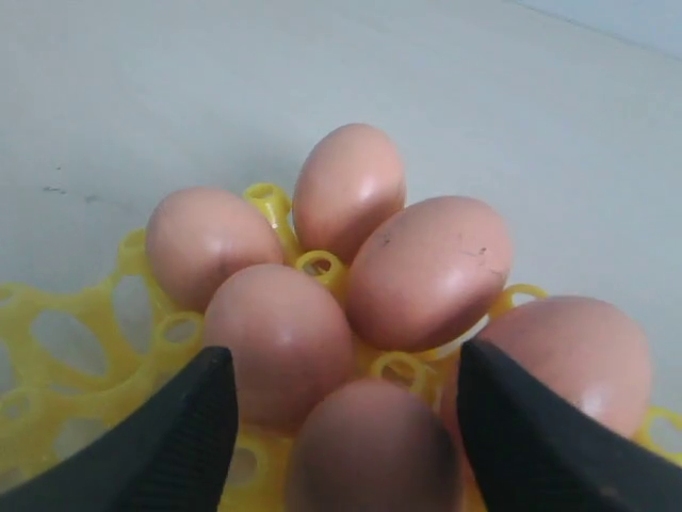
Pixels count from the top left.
How far are you from the brown egg @ (352, 180)? Measure from the fingertips.
[A] 8.3 cm
[B] 14.3 cm
[A]
